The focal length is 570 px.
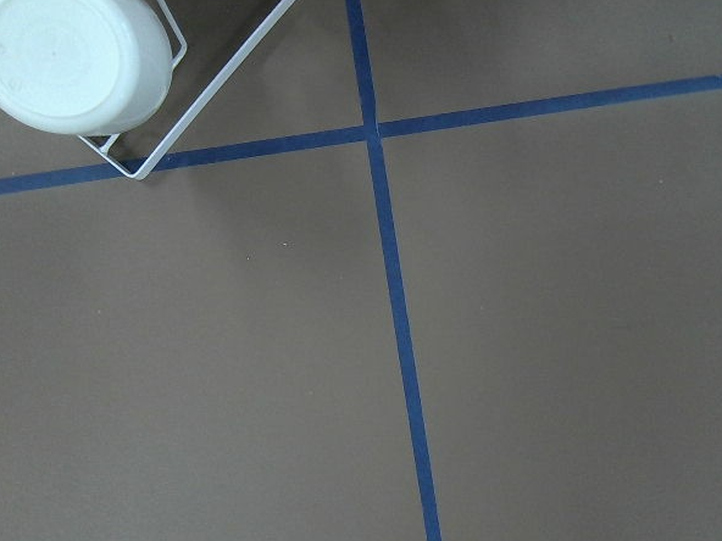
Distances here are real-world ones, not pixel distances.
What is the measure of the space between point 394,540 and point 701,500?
0.701ft

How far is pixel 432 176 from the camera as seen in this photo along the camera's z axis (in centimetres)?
37.0

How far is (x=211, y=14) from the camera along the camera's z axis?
0.36 meters

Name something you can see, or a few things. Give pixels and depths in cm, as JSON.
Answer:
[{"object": "white cup", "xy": [64, 51], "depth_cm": 20.4}]

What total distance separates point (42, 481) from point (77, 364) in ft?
0.27

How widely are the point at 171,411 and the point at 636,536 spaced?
32.6cm

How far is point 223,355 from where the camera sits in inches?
14.58

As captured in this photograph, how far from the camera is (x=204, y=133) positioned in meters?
0.36

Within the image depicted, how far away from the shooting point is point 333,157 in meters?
0.37

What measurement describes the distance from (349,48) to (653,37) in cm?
20.0

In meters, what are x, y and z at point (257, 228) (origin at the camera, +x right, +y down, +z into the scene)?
(-0.067, -0.027, 0.367)

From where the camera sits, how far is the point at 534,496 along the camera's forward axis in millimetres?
382

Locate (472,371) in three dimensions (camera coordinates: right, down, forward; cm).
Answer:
(7.4, 6.7, 37.7)

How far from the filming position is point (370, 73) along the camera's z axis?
365 millimetres

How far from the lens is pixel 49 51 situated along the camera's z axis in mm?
203
